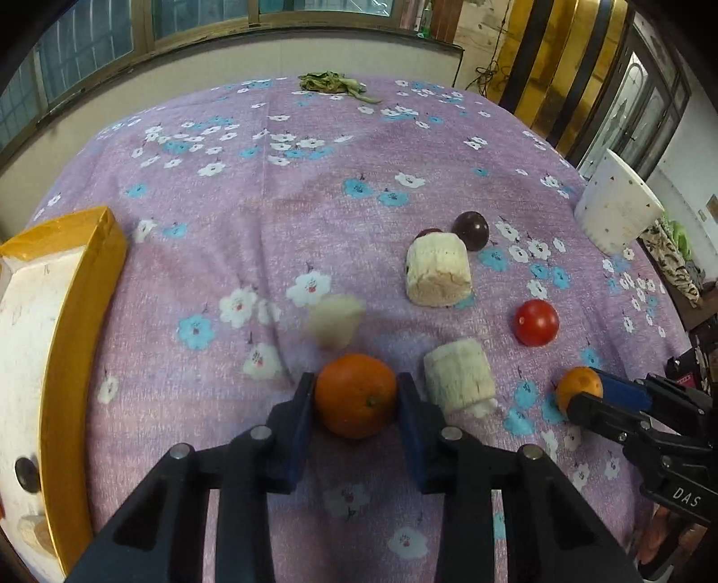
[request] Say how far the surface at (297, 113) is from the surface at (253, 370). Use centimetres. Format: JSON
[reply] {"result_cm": 31.8}
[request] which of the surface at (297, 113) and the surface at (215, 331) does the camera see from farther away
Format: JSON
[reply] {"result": "surface at (297, 113)"}
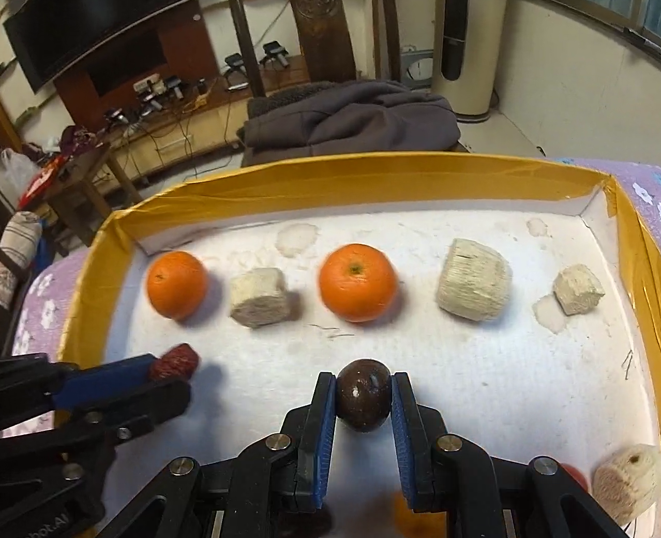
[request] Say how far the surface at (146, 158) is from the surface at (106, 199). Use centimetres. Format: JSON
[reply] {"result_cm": 35.7}
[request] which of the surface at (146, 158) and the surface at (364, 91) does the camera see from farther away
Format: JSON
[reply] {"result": "surface at (146, 158)"}
